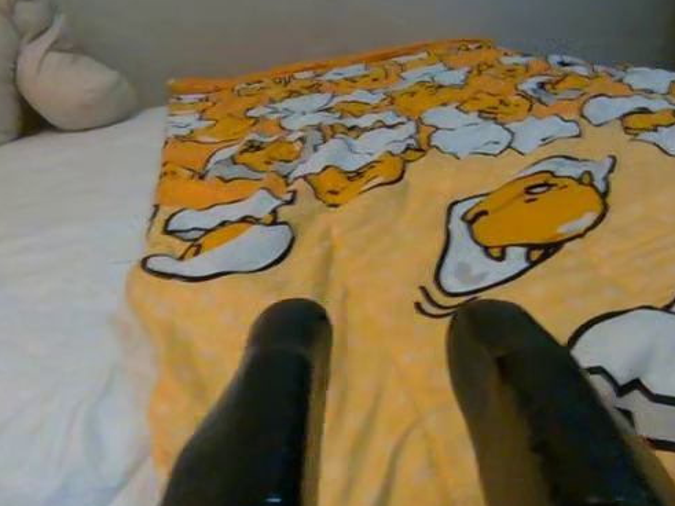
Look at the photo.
[INFO] 3D dist the point at (x=634, y=314) to the point at (x=667, y=205): 164 millimeters
[INFO] 3D dist the point at (x=458, y=281) to the point at (x=91, y=277): 344 millimeters
[INFO] 3D dist the point at (x=403, y=107) to the point at (x=21, y=165): 647 millimeters
[INFO] depth gap the point at (x=403, y=107) vs the point at (x=634, y=314): 547 millimeters
[INFO] larger camera distance the point at (x=21, y=165) or the point at (x=458, y=281): the point at (x=21, y=165)
[INFO] viewer distance to the point at (x=91, y=277): 531 millimeters
[INFO] depth to the point at (x=667, y=205): 462 millimeters
[INFO] measured depth of the point at (x=19, y=106): 1181 millimeters
